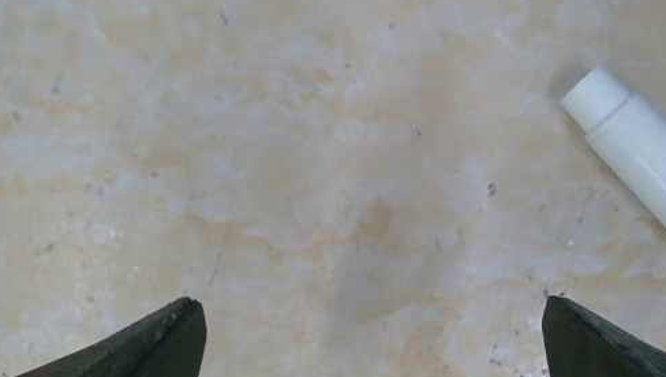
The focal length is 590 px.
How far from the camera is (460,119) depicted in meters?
0.284

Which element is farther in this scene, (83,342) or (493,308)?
(83,342)

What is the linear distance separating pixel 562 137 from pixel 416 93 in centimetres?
7.4

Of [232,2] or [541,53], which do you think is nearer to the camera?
[541,53]

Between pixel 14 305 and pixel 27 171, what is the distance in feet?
0.220

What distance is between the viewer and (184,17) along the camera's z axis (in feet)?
1.010

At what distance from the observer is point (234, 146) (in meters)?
0.298

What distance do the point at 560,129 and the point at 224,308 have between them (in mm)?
184

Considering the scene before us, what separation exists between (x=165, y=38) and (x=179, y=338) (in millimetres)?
212

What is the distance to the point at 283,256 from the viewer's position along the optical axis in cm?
29.0

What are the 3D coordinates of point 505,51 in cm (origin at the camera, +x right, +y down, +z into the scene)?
(8.4, -6.7, 28.5)

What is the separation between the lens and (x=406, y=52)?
0.291m

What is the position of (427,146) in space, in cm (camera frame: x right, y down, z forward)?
(4.7, -2.0, 28.5)

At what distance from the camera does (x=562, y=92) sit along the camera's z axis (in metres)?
0.279

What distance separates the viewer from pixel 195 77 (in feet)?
0.997

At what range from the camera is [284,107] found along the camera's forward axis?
11.68 inches

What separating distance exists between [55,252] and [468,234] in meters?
0.205

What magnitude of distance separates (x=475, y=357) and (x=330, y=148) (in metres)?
0.122

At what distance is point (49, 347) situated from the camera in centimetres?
30.1

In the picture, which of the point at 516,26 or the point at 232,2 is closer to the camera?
the point at 516,26

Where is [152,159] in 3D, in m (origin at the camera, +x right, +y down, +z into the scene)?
(-0.088, -0.014, 0.303)
